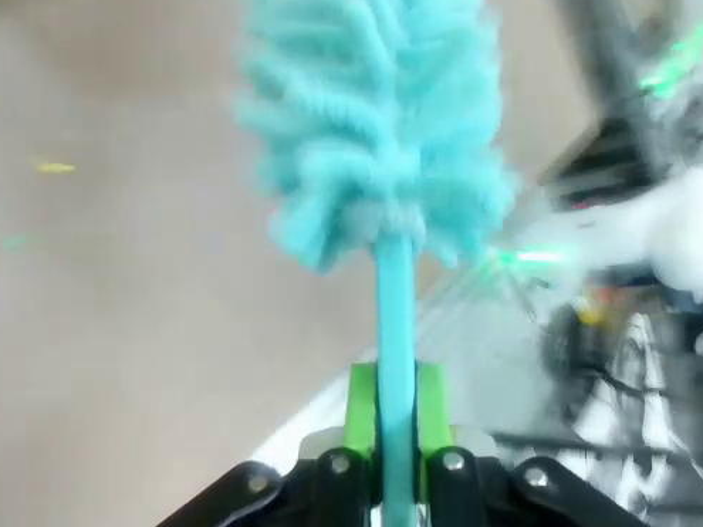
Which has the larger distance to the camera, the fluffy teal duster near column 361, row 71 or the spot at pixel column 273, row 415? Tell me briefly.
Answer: Probably the spot at pixel column 273, row 415.
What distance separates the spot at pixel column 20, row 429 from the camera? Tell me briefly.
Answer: Looks like 32.7 centimetres.
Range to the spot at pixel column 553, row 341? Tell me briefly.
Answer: Its depth is about 103.0 centimetres.
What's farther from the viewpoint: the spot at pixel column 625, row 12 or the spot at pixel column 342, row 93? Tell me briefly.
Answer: The spot at pixel column 625, row 12 is further away.
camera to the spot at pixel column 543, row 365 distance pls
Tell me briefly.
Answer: About 101.5 centimetres from the camera.
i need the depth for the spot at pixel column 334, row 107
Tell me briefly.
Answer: I'd estimate 11.1 centimetres.
